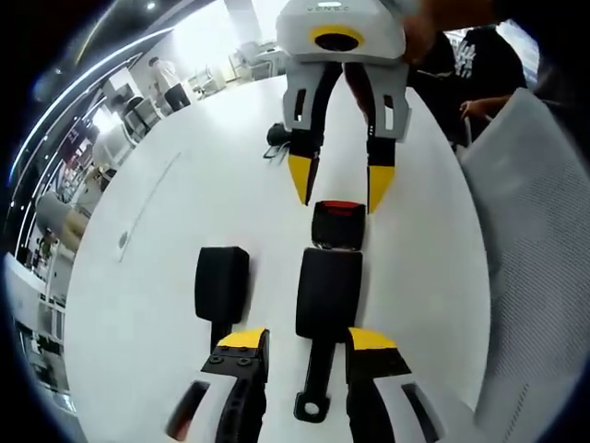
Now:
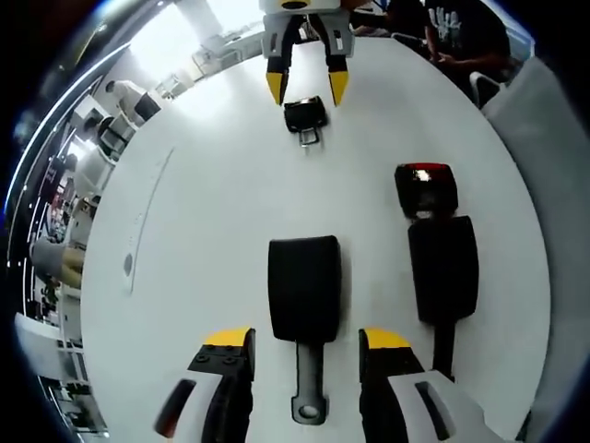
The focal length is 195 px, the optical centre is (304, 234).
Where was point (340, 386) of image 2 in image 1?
hidden
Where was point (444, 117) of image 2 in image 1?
[402, 158]
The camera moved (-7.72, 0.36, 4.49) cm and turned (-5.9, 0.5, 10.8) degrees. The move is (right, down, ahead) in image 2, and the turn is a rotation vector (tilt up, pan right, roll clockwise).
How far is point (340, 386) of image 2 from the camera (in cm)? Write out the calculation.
Same point in image 1: hidden, so can't triangulate
Depth by eye ≈ 11.8 cm
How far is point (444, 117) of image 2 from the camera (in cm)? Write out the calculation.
Same point in image 1: (402, 158)
Lens distortion: too large to triangulate
Depth by eye ≈ 17.4 cm
